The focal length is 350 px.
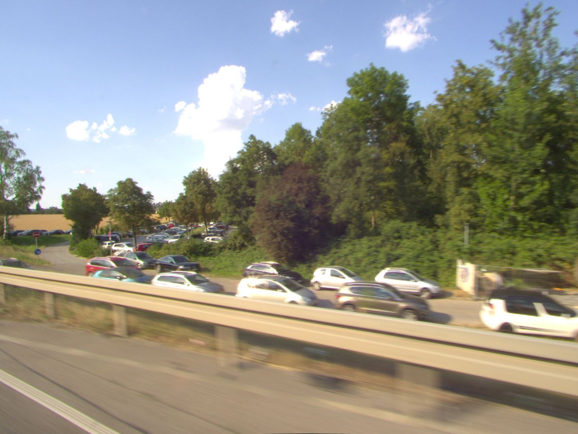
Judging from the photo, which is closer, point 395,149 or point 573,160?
point 573,160

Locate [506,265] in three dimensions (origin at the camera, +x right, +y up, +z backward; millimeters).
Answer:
(14734, -3142, -23314)

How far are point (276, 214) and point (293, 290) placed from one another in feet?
34.3

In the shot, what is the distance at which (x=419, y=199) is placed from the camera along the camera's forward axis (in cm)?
3280

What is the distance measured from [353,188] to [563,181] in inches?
650

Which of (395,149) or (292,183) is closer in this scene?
(292,183)

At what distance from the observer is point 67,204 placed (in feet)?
190

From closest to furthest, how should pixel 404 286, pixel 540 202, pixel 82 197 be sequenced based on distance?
pixel 404 286, pixel 540 202, pixel 82 197

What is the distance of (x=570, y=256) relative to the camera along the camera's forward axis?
23.4 meters

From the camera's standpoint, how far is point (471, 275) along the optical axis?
20.2 metres

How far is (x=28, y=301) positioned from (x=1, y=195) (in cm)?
5315

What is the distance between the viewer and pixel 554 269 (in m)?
24.1

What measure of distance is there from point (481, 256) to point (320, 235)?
1258cm

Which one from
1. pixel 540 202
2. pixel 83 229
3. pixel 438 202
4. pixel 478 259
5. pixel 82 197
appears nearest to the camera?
pixel 478 259

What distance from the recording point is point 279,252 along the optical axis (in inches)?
1261

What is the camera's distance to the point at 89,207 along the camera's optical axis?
53820mm

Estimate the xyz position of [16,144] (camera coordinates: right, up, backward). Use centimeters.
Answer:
(-3706, 943, -5040)

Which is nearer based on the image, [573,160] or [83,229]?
[573,160]

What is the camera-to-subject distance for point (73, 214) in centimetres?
5385

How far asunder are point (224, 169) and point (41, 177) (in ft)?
101

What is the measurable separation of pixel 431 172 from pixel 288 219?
746 inches

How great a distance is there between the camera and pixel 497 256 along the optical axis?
78.6 ft

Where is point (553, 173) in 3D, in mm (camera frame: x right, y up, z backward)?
(21978, 3484, -28498)
